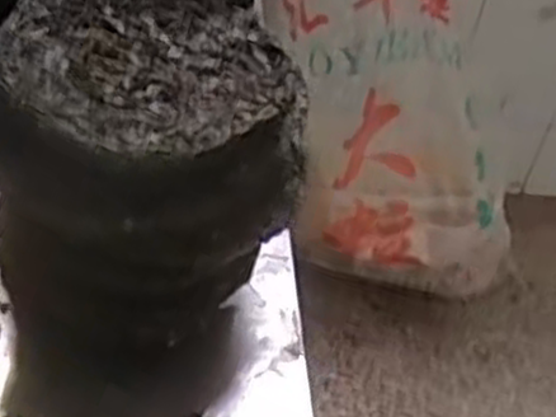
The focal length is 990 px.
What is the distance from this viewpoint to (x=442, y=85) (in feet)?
4.982

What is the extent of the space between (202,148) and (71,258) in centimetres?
13.2

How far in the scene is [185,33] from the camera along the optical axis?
0.699 m

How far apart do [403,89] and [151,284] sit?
0.900 meters

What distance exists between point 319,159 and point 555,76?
54.0 cm

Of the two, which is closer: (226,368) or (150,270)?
(150,270)

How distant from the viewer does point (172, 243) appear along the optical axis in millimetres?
661

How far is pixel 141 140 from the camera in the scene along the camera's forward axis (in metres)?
0.615

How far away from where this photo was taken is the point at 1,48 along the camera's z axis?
0.660m

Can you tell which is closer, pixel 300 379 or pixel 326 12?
pixel 300 379

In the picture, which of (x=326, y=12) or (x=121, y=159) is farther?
(x=326, y=12)

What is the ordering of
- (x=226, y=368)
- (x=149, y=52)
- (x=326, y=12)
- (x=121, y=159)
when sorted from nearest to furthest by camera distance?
(x=121, y=159)
(x=149, y=52)
(x=226, y=368)
(x=326, y=12)

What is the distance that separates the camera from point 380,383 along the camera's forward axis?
1.610 meters

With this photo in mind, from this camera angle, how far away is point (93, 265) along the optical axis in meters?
0.675

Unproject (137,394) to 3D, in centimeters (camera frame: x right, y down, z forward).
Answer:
(-10.9, 14.4, 77.0)

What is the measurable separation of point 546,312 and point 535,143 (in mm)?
332

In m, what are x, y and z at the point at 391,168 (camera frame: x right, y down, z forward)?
(0.175, -0.063, 1.567)

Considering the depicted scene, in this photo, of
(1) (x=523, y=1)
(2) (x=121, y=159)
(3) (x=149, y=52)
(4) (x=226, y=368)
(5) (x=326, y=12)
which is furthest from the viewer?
(1) (x=523, y=1)

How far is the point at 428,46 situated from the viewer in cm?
147.4

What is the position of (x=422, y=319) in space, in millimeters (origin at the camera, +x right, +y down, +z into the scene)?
(241, 187, 1728)

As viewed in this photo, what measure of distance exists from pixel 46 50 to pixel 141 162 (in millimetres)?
112

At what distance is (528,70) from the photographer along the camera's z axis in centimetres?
179.9

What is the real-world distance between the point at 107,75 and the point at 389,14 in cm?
84.8
